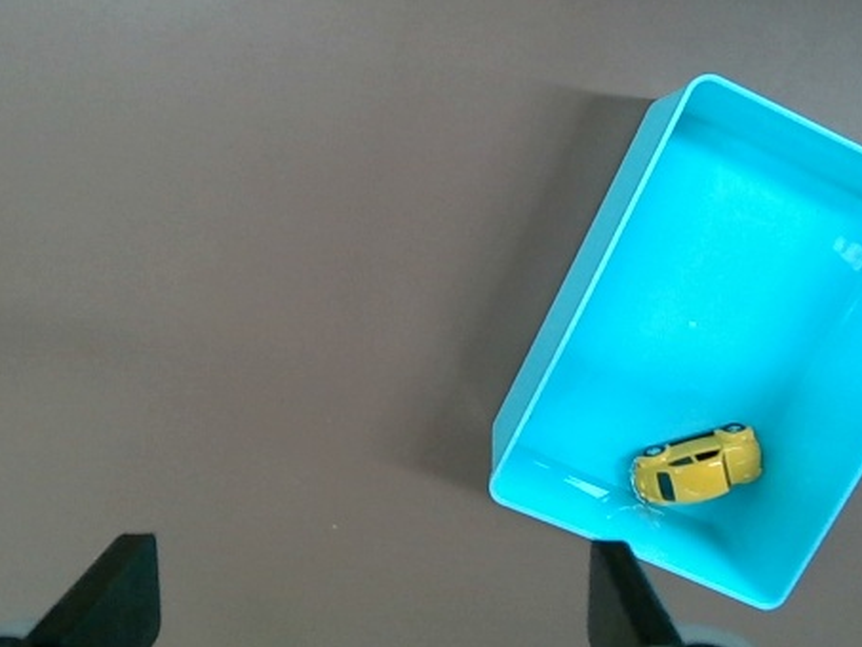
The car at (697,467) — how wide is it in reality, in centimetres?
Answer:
5.1 centimetres
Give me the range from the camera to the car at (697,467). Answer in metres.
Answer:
0.594 metres
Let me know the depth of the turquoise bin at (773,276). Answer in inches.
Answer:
23.4 inches
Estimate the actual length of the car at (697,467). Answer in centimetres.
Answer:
10.6 centimetres
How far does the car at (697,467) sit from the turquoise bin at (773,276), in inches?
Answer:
6.5 inches
